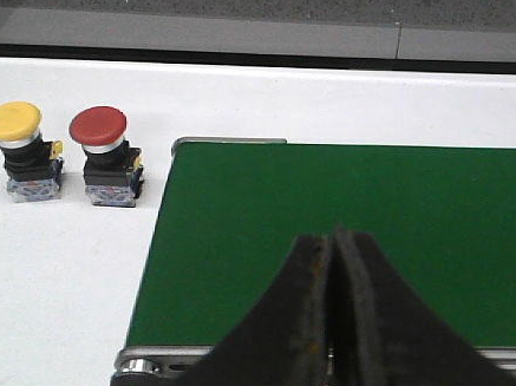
**How wide must the gripper open to fit around the red button located at (98, 124)?
[1] 6.3 cm
[2] 3.7 cm**
[2] 3.7 cm

**How far off is the yellow button located at (14, 120) from whoever took this picture?
[1] 11.5 cm
[2] 76.4 cm
[3] 21.6 cm
[4] 40.6 cm**
[4] 40.6 cm

